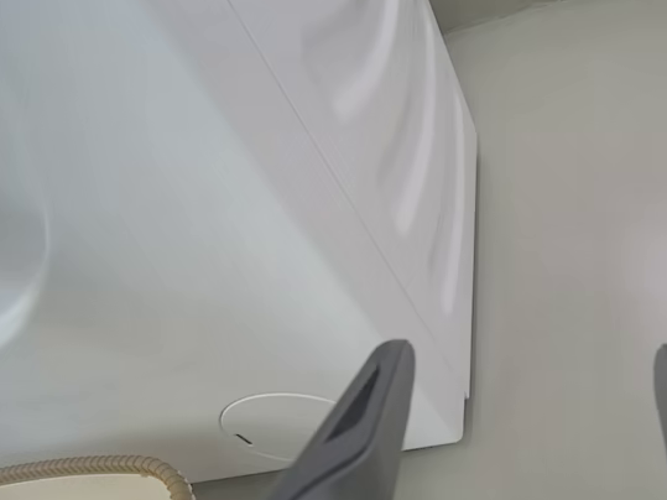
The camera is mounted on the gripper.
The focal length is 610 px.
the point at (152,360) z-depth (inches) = 16
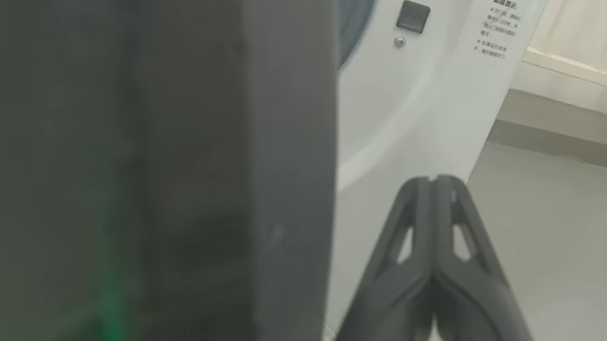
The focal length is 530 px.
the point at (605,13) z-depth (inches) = 48
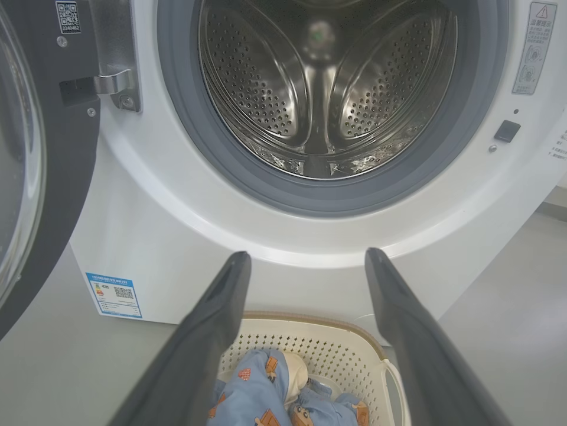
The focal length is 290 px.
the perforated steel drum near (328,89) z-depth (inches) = 22
